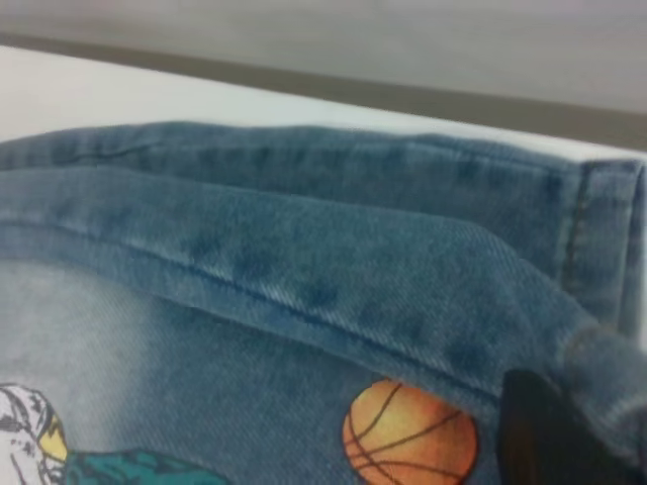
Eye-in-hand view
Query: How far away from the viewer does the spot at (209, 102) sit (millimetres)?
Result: 373 mm
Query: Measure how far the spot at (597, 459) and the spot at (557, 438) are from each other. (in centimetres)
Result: 0.6 cm
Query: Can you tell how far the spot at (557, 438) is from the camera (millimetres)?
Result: 96 mm
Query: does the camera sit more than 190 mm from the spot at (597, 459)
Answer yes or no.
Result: no
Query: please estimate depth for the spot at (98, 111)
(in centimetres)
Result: 42.6 cm
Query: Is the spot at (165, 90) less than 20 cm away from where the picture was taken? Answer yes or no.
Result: no
